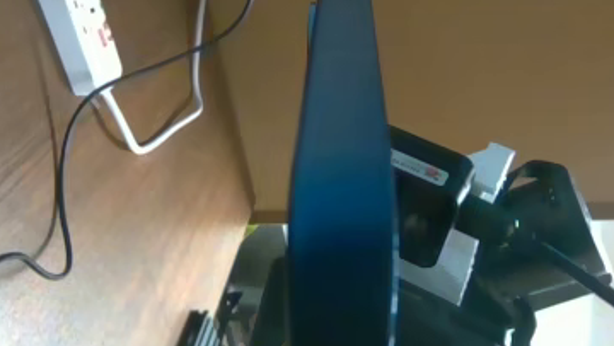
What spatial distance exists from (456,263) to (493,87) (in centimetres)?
72.0

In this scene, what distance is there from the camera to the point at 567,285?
0.868 feet

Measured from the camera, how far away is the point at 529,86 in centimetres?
85.5

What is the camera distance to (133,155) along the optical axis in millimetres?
631

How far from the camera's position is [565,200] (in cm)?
26.4

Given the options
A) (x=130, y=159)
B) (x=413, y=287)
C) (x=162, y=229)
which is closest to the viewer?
(x=413, y=287)

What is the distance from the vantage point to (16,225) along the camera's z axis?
17.39 inches

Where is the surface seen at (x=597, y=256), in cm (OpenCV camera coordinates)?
(13.9, 4.0, 25.3)

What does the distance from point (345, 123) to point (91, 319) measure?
0.523m

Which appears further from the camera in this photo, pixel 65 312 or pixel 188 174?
pixel 188 174

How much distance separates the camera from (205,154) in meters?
0.837

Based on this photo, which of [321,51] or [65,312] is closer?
[321,51]

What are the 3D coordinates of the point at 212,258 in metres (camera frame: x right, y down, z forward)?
(-0.138, 0.126, 0.832)

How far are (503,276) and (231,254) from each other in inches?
27.06

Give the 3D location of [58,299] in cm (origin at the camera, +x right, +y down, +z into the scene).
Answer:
(-20.9, 10.7, 48.7)

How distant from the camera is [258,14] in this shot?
88.7 centimetres

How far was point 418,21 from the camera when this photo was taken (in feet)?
2.737

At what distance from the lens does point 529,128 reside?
89.6 centimetres

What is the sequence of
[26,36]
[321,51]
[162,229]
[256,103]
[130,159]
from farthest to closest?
[256,103] → [162,229] → [130,159] → [26,36] → [321,51]

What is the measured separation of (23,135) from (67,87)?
7.6 cm

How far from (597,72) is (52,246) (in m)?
0.778

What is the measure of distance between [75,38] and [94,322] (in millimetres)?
260
